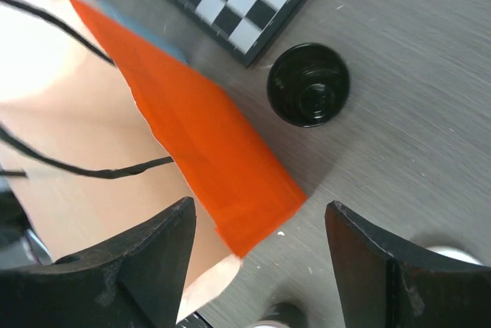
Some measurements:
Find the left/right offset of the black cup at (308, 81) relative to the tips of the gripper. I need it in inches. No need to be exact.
Right 2 in

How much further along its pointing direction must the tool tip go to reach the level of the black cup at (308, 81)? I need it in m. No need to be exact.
About 0.23 m

